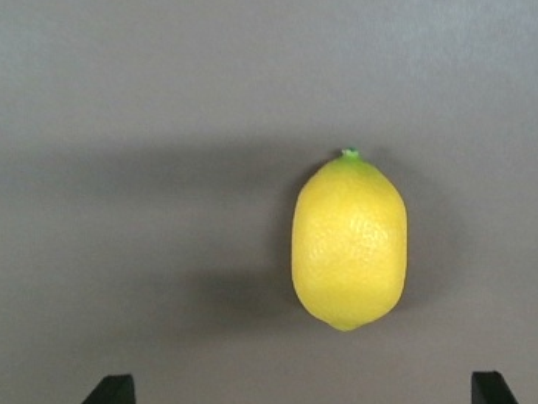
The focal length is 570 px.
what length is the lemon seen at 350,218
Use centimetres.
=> 9.2 cm
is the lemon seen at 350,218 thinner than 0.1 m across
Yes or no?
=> yes
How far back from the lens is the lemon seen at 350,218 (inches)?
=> 10.5 in
